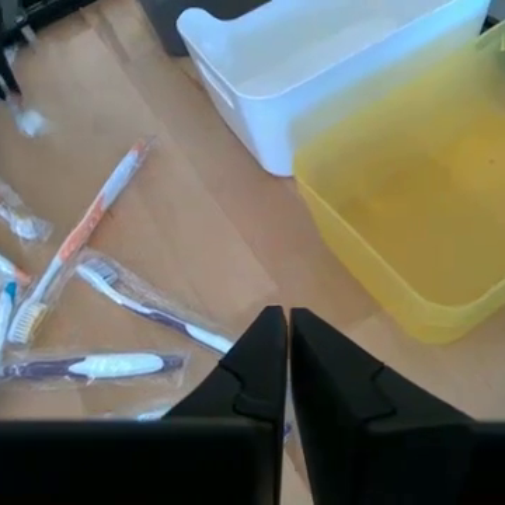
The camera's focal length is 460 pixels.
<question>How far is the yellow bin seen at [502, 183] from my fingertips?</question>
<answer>0.247 meters</answer>
